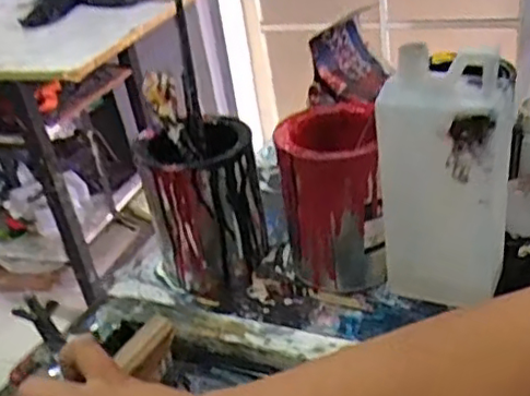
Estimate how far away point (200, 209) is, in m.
0.614
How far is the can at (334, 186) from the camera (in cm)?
62.5
